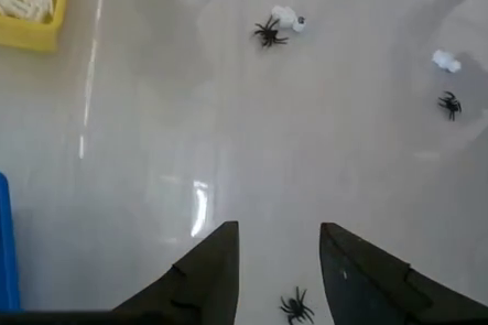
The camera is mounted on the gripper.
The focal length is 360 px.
gripper advance needed to reach the spider at (297, 306) - 14.5cm.
Aim at the spider at (297, 306) image vertical direction - Down.
the spider at (297, 306) L/R of the fingertips - Right.
